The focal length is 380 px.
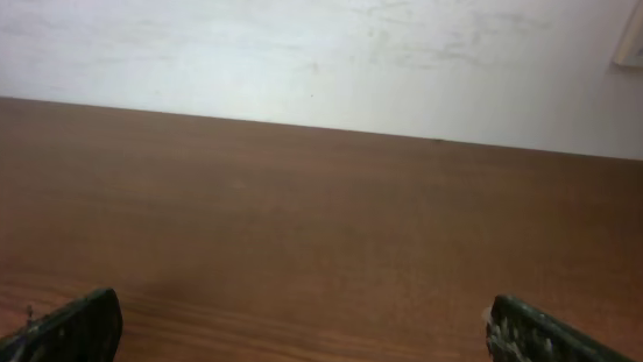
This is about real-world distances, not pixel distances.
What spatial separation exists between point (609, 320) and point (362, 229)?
0.22 metres

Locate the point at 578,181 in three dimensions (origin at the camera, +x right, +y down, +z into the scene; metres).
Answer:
(0.353, 0.000, 0.530)

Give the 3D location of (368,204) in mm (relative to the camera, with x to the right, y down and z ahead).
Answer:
(54, 27, 444)

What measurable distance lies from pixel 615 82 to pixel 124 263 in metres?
0.67

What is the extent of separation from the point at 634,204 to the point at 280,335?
47.5 cm

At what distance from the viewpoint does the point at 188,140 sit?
55.9cm

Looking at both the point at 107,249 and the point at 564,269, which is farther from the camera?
the point at 564,269

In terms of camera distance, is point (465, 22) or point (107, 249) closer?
point (107, 249)

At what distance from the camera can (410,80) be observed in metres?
0.57

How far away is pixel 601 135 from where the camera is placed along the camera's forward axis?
58.6 cm

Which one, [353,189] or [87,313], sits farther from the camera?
[353,189]

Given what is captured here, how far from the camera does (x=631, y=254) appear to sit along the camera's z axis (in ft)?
1.31

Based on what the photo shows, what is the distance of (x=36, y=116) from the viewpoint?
59.6 centimetres

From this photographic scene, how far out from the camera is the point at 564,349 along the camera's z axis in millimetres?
71

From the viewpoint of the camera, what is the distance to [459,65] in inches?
21.83

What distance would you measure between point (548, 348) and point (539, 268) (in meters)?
0.34

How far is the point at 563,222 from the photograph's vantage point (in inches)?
17.26

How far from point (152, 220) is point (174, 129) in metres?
0.24

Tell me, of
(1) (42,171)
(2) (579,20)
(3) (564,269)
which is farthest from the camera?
(2) (579,20)

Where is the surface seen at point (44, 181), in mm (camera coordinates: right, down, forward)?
(-335, 0, 442)

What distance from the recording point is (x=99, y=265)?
0.33 meters

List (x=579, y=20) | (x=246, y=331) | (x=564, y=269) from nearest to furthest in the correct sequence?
(x=246, y=331) < (x=564, y=269) < (x=579, y=20)

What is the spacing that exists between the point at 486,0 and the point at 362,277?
0.41 meters
